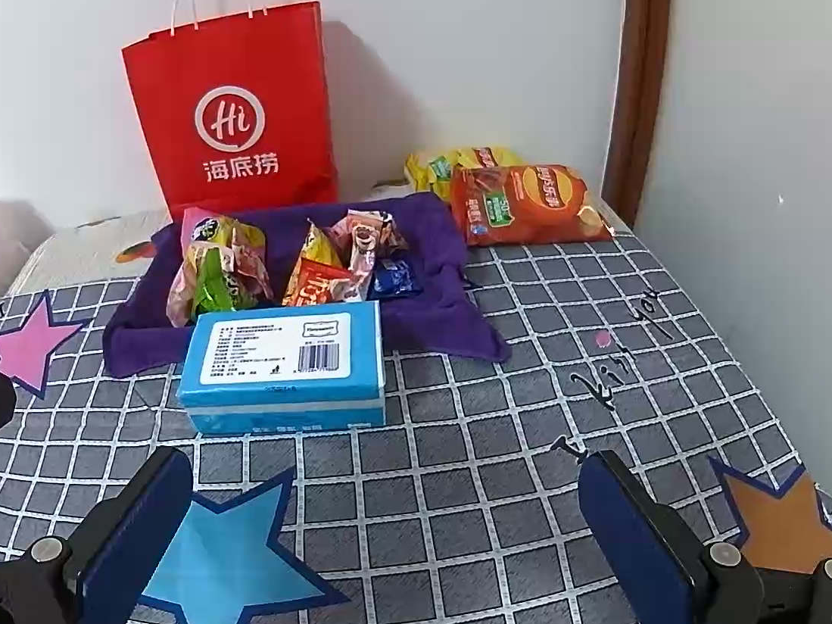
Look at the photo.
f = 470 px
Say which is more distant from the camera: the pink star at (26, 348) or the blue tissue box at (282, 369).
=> the pink star
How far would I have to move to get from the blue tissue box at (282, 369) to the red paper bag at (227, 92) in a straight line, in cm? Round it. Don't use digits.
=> thirty-three centimetres
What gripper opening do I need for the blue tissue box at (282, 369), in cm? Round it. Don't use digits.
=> ten centimetres
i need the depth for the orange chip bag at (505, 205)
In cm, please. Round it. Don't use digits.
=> fifty-one centimetres
